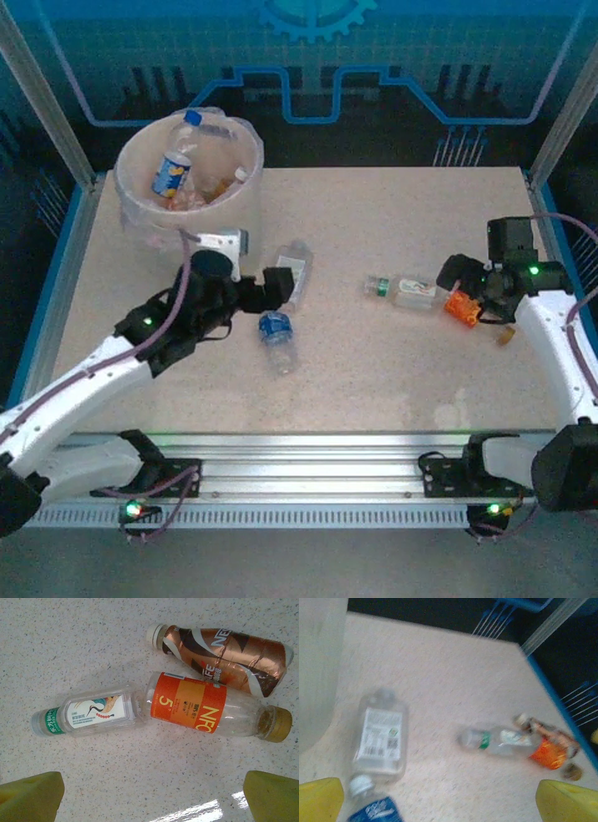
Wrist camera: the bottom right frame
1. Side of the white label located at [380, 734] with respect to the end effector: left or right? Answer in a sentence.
Relative to my fingers, the white label located at [380, 734] is on my left.
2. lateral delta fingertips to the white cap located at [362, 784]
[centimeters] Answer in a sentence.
Lining my fingers up with the white cap located at [362, 784] takes a sideways move of 10.6 centimeters to the left.
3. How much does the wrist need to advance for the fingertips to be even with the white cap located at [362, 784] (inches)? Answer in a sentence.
Counting only the direction the gripper points, the white cap located at [362, 784] is ahead of the jaw tips by 5.0 inches.
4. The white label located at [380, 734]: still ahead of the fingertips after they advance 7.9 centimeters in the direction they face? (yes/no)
Yes
